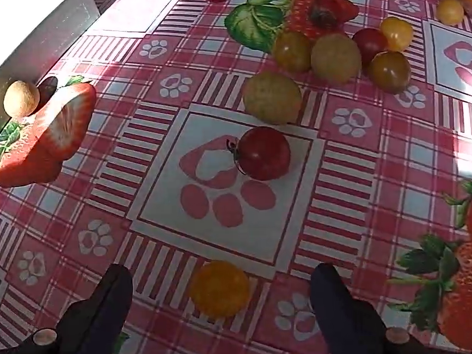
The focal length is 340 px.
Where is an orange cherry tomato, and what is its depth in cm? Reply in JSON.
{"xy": [219, 288], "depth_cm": 11.4}
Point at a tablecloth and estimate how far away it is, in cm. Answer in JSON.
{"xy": [365, 206], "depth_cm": 13.3}
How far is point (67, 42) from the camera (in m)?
0.217
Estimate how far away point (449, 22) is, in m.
0.167
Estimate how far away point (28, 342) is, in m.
0.068
